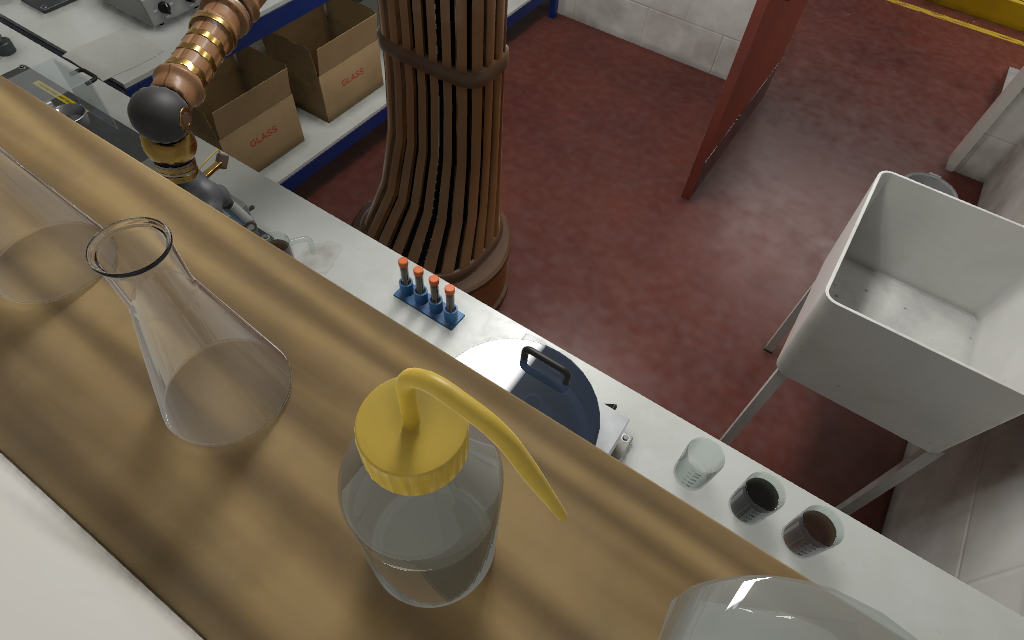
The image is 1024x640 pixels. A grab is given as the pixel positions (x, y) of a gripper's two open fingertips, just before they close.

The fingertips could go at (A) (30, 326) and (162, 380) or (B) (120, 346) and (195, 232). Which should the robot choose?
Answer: B

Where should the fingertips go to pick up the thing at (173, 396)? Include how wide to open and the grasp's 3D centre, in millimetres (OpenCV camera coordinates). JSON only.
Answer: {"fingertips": [[106, 329], [221, 271]], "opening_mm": 59, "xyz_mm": [-176, -11, 307]}

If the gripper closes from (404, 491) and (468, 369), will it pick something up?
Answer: Yes

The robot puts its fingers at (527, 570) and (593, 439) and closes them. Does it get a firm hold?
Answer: No

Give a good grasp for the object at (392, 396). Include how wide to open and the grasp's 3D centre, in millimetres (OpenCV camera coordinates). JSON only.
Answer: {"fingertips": [[410, 507], [479, 365]], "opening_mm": 56, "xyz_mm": [-22, 38, 206]}

